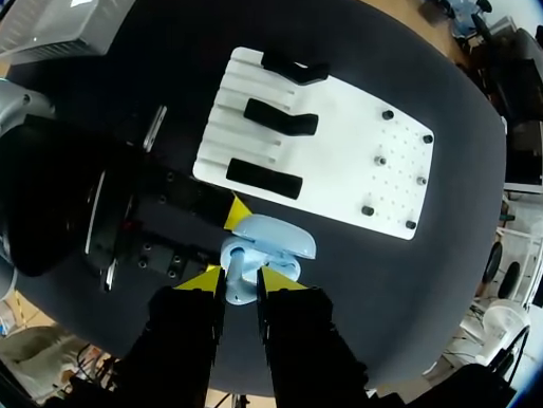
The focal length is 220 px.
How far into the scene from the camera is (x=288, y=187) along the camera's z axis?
0.199m

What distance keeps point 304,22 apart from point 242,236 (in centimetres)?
27.5

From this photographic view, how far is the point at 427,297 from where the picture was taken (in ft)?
0.999

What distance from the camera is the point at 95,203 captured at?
0.328ft

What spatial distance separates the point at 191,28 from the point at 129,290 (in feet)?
1.124

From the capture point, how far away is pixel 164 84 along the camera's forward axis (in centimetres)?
20.5

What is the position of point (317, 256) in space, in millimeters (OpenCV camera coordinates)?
(55, 62, 256)

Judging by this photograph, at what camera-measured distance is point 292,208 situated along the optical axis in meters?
0.243

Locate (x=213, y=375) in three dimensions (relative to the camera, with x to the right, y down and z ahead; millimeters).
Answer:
(-81, 273, 266)

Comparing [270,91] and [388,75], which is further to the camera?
[388,75]

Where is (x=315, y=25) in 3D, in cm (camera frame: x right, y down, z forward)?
(6.4, -22.9, 22.0)

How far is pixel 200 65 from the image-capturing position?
8.20 inches

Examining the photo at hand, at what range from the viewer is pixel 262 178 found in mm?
204

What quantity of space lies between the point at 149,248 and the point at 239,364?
258 mm

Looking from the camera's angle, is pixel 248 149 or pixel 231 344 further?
pixel 231 344

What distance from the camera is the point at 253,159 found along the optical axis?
22.5 cm

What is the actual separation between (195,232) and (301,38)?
26.5cm

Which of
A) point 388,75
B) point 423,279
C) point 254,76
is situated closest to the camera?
point 254,76

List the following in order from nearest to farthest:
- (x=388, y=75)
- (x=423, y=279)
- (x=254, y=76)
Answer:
(x=254, y=76)
(x=388, y=75)
(x=423, y=279)

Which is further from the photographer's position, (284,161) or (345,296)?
(345,296)

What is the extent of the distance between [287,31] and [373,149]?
0.180 m

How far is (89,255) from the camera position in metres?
0.102

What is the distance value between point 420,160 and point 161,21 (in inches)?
15.60
